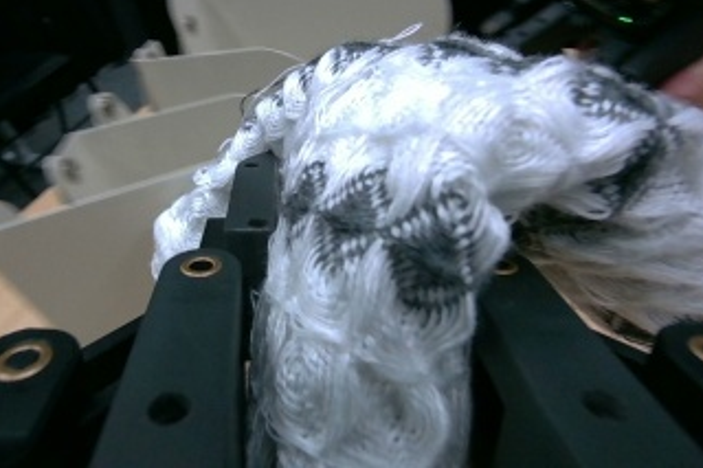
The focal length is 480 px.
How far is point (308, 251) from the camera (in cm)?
6.9
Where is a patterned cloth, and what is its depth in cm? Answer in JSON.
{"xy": [464, 148], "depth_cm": 6.5}
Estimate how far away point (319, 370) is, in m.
0.07
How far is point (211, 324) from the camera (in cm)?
6.4
